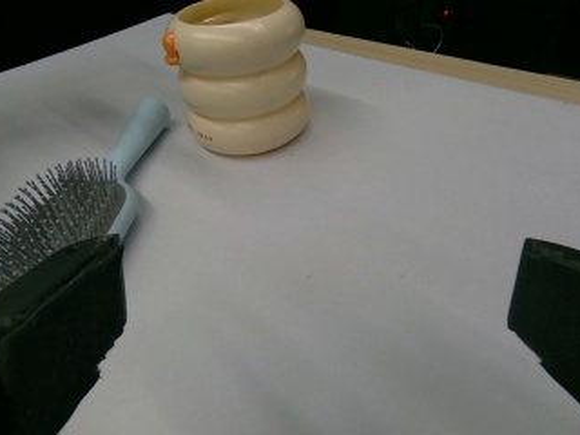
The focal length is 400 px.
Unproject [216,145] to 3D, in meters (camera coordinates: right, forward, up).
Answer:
(-0.058, 0.307, 0.056)

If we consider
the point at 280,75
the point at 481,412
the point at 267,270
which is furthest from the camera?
the point at 280,75

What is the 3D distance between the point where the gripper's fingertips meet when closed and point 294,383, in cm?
9.5

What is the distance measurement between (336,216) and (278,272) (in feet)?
0.189

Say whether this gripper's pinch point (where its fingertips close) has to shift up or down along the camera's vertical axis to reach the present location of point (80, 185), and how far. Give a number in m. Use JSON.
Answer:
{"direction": "up", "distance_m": 0.027}

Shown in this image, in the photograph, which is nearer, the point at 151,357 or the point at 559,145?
the point at 151,357

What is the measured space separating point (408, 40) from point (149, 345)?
1.600 meters

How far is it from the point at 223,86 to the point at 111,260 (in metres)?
0.220

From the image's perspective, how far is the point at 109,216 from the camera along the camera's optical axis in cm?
24.8

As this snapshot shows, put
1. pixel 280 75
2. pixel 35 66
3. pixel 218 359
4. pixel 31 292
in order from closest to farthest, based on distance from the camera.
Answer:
pixel 31 292 → pixel 218 359 → pixel 280 75 → pixel 35 66

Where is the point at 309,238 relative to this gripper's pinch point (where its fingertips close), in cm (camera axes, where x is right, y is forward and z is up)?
(0.7, 13.2, -0.6)

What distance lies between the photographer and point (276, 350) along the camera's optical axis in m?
0.191

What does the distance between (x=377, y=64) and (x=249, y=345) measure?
1.142 feet

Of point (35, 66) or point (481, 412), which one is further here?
point (35, 66)

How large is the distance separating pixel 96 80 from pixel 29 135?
0.405 ft

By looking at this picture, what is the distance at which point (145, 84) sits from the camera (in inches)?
17.58

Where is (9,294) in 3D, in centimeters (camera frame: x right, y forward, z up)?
(-4.5, 6.2, -1.2)

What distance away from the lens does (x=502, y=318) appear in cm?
19.3

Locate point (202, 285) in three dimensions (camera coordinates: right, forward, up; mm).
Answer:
(-50, 224, -39)

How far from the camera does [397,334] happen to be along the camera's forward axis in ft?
0.627

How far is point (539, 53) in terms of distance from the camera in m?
1.248

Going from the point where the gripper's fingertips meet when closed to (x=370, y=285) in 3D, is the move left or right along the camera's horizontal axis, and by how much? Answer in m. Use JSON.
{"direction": "right", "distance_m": 0.038}

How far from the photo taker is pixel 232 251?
24.2 centimetres

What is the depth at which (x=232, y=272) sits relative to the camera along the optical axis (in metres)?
0.229

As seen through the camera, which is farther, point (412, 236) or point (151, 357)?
point (412, 236)

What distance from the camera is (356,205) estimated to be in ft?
0.863

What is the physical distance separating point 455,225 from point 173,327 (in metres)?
0.174
